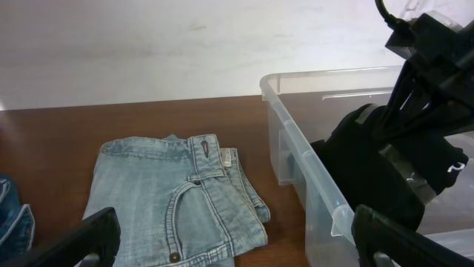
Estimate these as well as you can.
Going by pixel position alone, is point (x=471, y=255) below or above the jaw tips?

Below

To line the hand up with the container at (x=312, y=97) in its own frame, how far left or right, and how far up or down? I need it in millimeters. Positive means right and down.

(113, 38)

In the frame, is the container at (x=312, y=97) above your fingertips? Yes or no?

Yes

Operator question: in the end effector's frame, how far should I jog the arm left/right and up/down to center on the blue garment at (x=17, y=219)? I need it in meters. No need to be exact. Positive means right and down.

(-0.23, 0.12)

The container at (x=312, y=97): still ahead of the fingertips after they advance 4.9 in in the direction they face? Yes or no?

Yes

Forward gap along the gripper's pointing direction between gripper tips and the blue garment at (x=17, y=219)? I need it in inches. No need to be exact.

5

